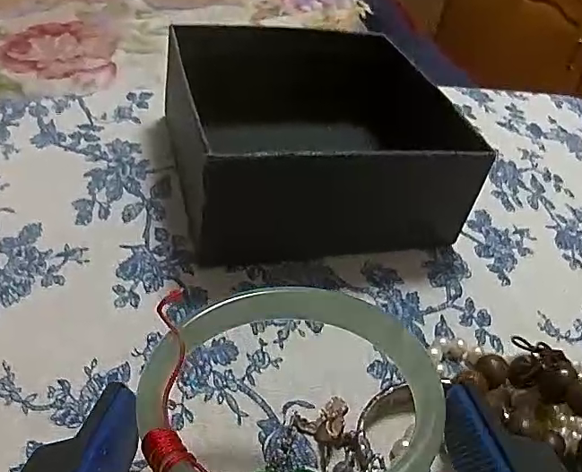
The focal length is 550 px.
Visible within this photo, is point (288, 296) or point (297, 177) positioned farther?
point (297, 177)

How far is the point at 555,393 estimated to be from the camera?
0.534 ft

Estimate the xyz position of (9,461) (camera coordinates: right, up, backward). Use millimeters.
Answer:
(-91, -72, -150)

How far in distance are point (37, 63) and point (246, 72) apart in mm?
798

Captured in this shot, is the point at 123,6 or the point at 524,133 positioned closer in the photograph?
the point at 524,133

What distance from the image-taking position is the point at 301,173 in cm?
20.5

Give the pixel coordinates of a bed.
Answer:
(80,33)

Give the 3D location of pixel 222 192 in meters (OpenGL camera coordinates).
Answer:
(-0.025, 0.016, -0.200)

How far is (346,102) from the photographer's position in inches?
12.91

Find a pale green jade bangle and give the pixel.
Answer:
(295, 322)

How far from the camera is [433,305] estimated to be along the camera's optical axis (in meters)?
0.235

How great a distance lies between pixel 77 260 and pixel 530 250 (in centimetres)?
22.5

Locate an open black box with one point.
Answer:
(322, 141)

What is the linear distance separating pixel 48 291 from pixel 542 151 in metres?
0.333

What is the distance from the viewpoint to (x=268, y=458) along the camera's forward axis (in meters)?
0.171

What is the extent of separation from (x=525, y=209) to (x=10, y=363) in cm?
27.9

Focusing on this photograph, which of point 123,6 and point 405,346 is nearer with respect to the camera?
point 405,346

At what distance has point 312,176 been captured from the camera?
8.18 inches

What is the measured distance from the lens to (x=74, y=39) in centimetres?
101.2

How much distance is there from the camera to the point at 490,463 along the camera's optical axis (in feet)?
0.290
